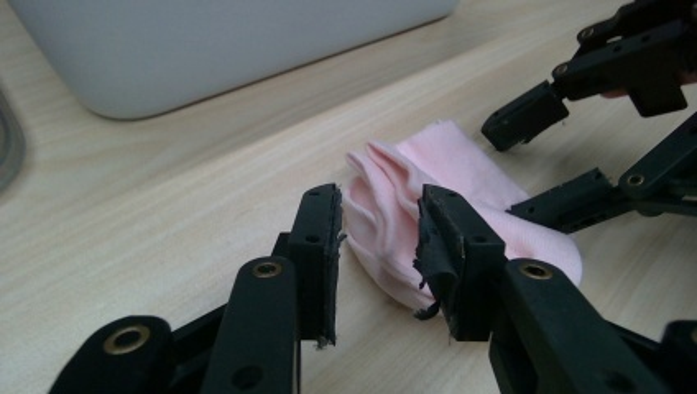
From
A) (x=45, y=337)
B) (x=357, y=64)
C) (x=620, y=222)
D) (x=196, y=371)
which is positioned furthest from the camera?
(x=357, y=64)

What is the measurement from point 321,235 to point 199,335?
30 mm

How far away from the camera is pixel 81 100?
17.5 centimetres

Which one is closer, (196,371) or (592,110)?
(196,371)

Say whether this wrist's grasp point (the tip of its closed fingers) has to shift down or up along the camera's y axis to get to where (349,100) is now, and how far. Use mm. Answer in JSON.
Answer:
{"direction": "up", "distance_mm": 67}

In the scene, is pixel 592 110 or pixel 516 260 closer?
pixel 516 260

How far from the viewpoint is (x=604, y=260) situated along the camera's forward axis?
17.3 centimetres

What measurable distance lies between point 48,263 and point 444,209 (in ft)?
0.484

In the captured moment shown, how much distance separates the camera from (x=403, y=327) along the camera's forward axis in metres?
0.139

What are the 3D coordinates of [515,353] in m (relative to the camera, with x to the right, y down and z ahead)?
(0.032, 0.030, 0.068)

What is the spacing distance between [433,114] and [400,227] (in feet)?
0.369

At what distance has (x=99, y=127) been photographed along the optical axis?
178mm

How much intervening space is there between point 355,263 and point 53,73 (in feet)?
0.652

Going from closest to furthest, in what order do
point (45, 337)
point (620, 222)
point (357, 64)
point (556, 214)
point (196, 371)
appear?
point (196, 371), point (45, 337), point (556, 214), point (620, 222), point (357, 64)

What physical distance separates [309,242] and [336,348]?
0.230 feet

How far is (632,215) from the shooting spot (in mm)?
194

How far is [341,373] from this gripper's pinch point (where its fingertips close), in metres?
0.058

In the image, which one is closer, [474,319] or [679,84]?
[474,319]

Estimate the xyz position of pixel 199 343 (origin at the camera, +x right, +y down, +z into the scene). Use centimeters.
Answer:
(-2.8, 2.7, 6.6)

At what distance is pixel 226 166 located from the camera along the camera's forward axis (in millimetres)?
175

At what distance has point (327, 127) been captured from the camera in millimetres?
202

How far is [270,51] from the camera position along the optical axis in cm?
20.2

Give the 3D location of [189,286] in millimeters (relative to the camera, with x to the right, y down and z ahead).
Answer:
(-61, 34, 137)

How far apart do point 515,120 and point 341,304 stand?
13.6 centimetres

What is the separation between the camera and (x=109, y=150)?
171mm

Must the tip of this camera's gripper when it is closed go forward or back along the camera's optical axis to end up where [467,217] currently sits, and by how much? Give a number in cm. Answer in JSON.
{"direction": "back", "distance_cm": 2.9}

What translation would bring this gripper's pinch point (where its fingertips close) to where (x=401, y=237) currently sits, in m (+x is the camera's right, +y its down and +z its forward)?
(0.010, 0.007, 0.019)
